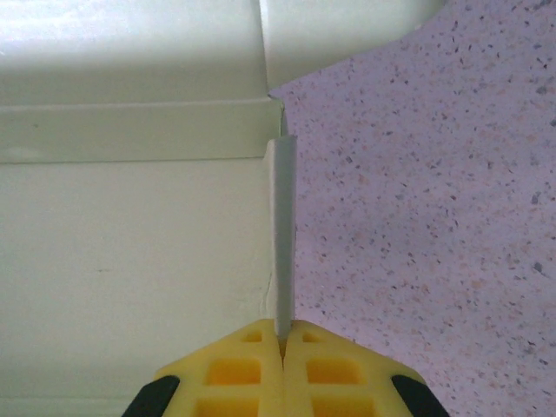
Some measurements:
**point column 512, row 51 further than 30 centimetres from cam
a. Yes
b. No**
b

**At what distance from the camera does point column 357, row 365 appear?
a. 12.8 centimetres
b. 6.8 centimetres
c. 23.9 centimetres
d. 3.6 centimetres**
b

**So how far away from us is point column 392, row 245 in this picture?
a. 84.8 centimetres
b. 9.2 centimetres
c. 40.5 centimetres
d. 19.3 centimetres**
d

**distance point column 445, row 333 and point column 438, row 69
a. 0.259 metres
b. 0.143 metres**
b

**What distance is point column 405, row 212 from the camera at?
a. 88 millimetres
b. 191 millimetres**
b

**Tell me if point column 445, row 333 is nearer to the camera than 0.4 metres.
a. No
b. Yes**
b

